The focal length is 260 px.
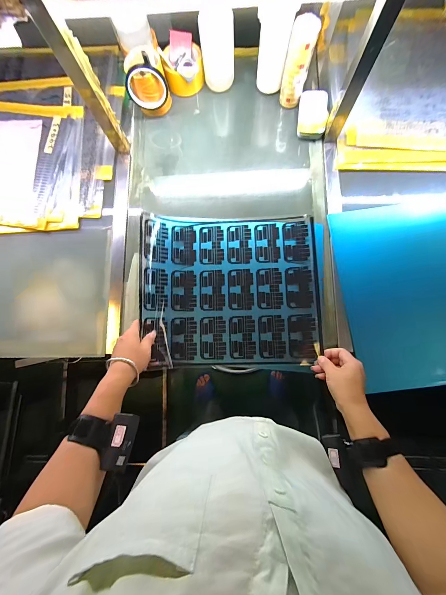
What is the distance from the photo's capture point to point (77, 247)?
617 mm

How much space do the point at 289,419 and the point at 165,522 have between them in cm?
113.3

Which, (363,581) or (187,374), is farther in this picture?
(187,374)

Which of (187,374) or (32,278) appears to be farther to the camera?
(187,374)

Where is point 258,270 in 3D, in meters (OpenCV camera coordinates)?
(0.080, -0.059, 0.576)

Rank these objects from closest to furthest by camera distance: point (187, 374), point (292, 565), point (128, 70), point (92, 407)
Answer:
point (292, 565)
point (92, 407)
point (128, 70)
point (187, 374)

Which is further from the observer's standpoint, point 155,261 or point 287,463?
point 155,261

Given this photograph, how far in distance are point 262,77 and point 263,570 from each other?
2.739 ft

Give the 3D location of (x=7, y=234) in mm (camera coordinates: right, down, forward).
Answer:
(-508, -148, 607)

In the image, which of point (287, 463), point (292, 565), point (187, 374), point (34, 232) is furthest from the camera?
point (187, 374)

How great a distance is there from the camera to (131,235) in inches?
23.80

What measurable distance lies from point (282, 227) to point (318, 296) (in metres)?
0.175

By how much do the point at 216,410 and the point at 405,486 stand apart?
3.181 feet

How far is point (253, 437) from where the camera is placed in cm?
33.3

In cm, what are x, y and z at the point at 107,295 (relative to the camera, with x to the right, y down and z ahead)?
(-26.4, -0.5, 58.9)

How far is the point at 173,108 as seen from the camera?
0.665 metres

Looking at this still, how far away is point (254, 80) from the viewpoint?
0.629m

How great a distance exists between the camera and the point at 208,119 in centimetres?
71.2

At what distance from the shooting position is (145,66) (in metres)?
0.539

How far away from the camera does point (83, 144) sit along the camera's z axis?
2.083ft

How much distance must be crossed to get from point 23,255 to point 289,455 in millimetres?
704

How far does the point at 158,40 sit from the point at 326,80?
15.80 inches

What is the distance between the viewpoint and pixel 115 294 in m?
0.586
